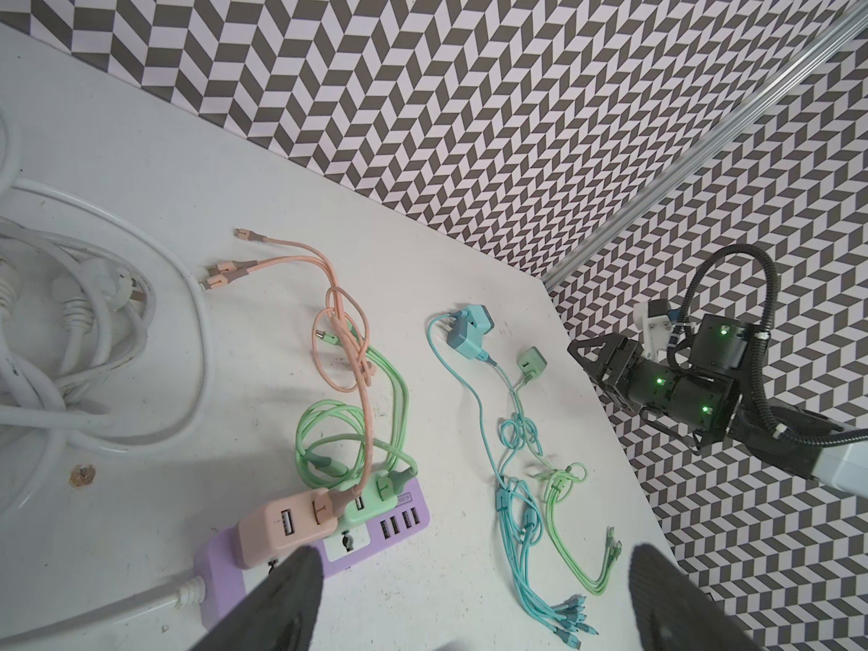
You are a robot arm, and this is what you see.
Suppose you list the objects from nearest to farthest relative to the camera. Is the purple power strip at (x=404, y=521) listed later than the plug at (x=285, y=525)?
Answer: yes
Which direction, right or left, do you sweep the plug at (x=285, y=525) to get it farther from the gripper, as the camera sees it?
Answer: left
If this scene were split into depth-ordered layers for compositing, would the layer for the purple power strip at (x=404, y=521) sit above the layer for the plug at (x=285, y=525)?
Answer: no
